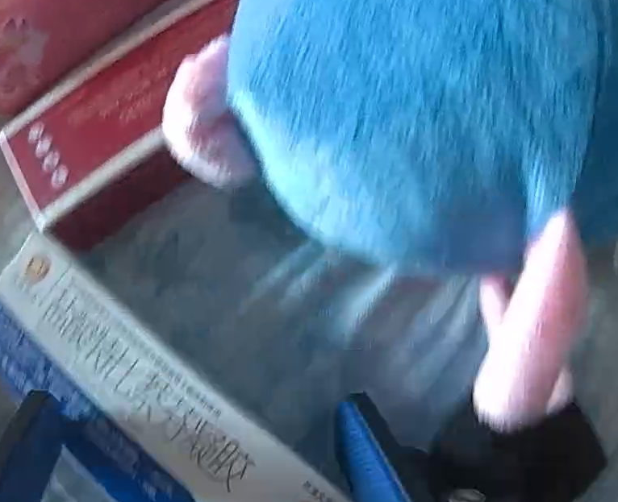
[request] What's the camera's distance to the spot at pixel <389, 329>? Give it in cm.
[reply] 13.0 centimetres
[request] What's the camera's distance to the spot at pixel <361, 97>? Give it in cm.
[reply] 7.5 centimetres
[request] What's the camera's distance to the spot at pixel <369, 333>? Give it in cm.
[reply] 13.0 centimetres
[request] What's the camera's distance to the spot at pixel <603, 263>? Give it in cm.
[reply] 13.3 centimetres
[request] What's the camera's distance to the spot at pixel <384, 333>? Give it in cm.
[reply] 12.9 centimetres
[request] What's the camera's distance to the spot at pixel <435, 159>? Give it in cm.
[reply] 7.4 centimetres
